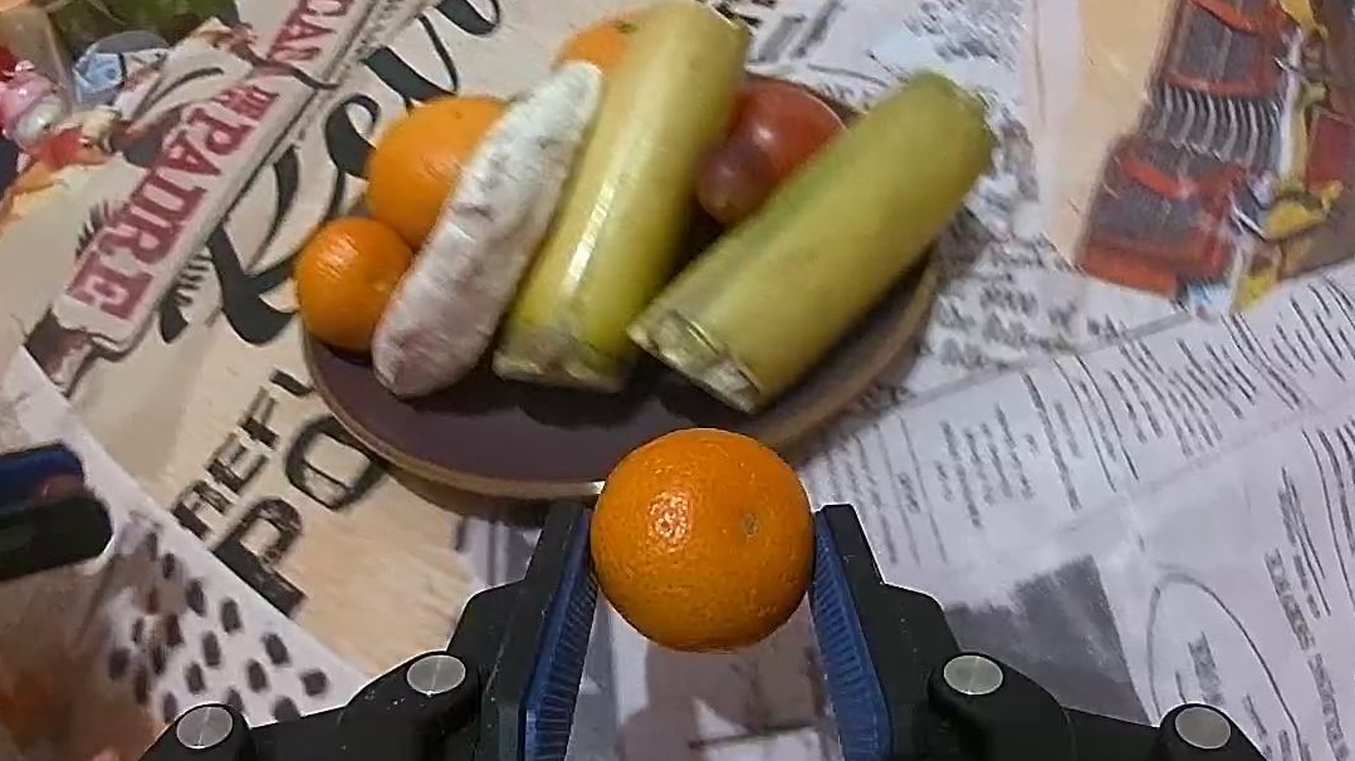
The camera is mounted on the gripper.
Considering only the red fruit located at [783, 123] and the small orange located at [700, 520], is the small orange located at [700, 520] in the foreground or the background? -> the foreground
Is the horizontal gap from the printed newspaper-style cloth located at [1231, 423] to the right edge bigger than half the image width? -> no
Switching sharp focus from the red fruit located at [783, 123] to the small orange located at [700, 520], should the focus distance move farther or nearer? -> nearer
